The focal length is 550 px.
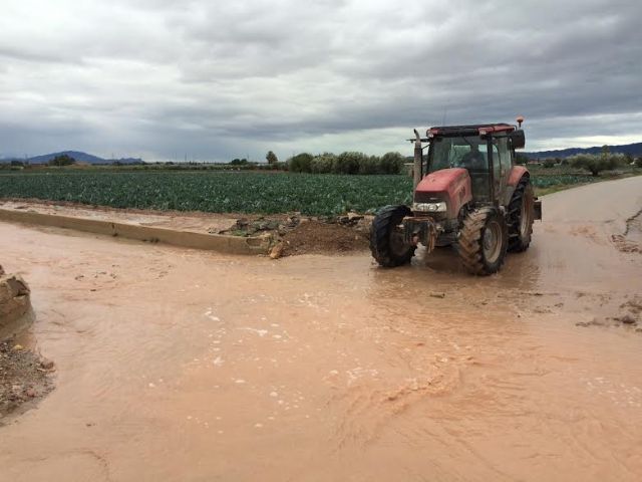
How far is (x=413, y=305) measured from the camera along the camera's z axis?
769cm

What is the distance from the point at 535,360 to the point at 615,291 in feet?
12.1

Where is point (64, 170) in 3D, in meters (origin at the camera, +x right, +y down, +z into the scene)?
(-31.73, -8.76, 67.69)

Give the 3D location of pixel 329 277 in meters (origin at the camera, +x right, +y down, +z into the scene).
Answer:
(0.15, 0.64, 9.54)

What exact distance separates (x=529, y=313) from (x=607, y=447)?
3543mm

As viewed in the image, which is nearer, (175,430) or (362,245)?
(175,430)

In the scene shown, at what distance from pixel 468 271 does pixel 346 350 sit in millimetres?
4006

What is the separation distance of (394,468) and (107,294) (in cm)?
608

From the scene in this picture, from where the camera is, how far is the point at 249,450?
12.5ft

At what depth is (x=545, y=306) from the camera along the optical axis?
7.62 m

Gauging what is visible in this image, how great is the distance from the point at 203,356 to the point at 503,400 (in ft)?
9.62

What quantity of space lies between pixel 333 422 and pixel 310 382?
790mm

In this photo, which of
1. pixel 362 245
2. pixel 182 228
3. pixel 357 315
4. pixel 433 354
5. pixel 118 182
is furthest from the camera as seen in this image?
pixel 118 182

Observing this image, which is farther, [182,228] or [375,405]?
[182,228]

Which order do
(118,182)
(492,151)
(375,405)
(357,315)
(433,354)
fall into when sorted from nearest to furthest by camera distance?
1. (375,405)
2. (433,354)
3. (357,315)
4. (492,151)
5. (118,182)

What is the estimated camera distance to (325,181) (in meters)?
36.0

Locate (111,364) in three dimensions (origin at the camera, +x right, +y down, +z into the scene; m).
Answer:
(-2.10, 1.24, 5.50)

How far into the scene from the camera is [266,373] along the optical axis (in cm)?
519

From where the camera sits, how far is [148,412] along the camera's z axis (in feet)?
14.5

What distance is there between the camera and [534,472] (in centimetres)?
353

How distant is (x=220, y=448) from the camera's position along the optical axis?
3826 millimetres

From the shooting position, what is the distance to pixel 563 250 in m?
11.5
